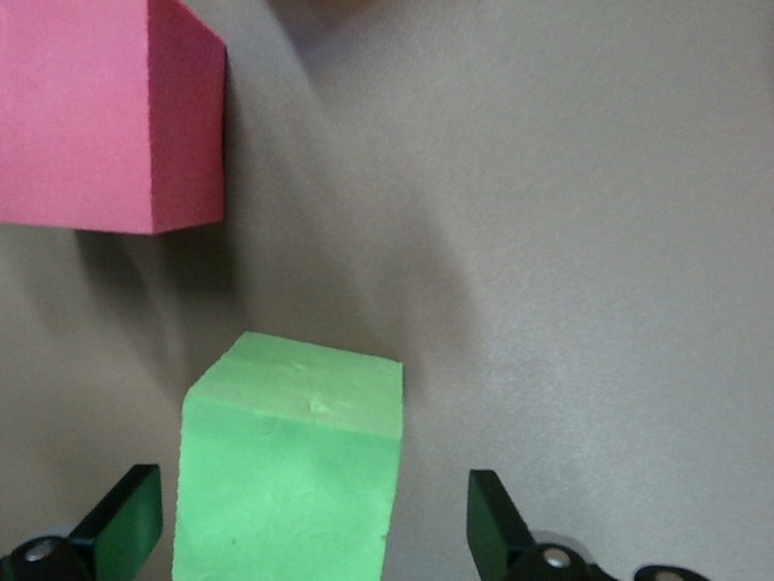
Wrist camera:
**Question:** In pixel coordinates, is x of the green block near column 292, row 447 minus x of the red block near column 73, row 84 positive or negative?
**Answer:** positive

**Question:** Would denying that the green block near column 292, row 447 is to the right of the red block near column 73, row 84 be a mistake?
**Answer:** yes

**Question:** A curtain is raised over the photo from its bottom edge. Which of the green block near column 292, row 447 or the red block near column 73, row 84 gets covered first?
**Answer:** the green block

